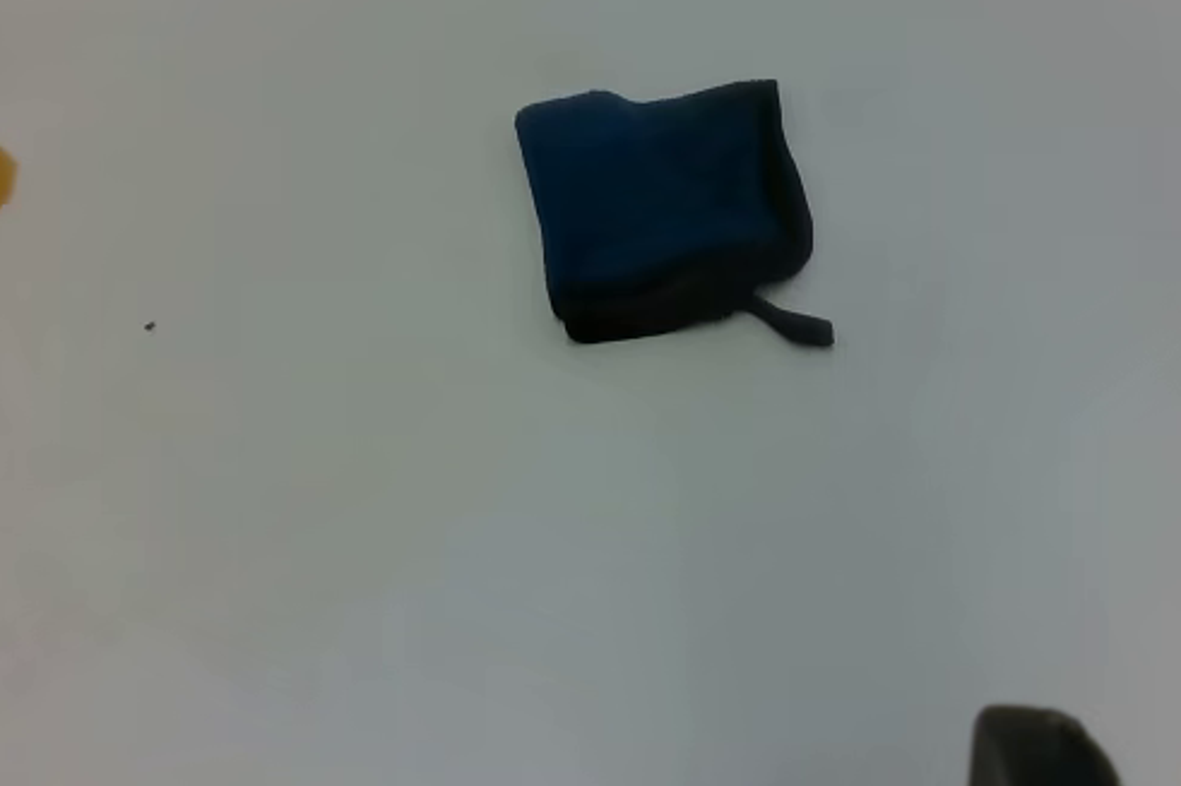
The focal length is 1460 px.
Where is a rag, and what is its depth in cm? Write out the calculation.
Position in the image: (660, 205)
Edges: (544, 252), (804, 201)
Span in the image = √((804 − 544)² + (252 − 201)²) = 265 px
Real span ≈ 10.5 cm
Distance from the camera = focal length × real span / span in the image = 1460 × 10.5 / 265 = 57.8 cm
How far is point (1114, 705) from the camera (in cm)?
48.0
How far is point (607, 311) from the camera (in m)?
0.567
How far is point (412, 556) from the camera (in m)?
0.524
